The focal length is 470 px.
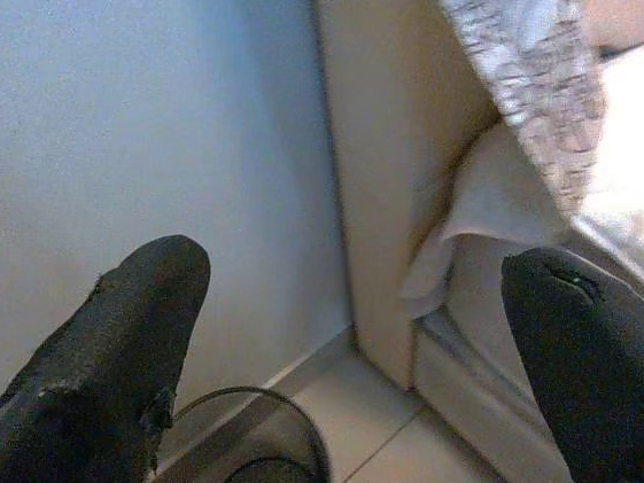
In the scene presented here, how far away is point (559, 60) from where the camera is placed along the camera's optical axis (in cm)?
31.1

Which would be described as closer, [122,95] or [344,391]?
[122,95]

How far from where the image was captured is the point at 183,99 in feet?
1.437

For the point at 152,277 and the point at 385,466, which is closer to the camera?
the point at 152,277

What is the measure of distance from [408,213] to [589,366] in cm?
48.1

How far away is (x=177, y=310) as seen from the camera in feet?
0.266

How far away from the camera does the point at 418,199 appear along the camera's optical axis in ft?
1.736

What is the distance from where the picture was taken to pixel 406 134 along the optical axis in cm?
46.8

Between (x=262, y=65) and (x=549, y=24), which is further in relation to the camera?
(x=262, y=65)

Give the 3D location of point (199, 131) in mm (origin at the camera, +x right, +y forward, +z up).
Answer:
(-124, 467, 111)

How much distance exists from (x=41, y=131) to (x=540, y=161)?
40.0 centimetres

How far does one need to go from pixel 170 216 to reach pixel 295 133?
167 millimetres

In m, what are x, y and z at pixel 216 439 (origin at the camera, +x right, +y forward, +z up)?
(-0.180, 0.804, -0.339)

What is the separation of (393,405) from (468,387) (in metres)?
0.171

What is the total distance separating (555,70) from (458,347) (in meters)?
0.466

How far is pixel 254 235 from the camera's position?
591mm

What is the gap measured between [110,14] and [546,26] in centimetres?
32.3

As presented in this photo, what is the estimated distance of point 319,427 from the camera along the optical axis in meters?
0.855

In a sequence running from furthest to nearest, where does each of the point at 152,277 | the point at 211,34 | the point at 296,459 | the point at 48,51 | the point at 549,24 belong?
1. the point at 296,459
2. the point at 211,34
3. the point at 48,51
4. the point at 549,24
5. the point at 152,277

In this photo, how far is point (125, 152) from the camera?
43.7 cm

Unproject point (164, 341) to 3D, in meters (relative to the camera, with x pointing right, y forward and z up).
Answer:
(-0.026, 0.076, -0.016)

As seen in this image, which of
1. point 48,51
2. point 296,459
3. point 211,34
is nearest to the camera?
point 48,51

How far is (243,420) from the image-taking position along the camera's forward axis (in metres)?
0.812
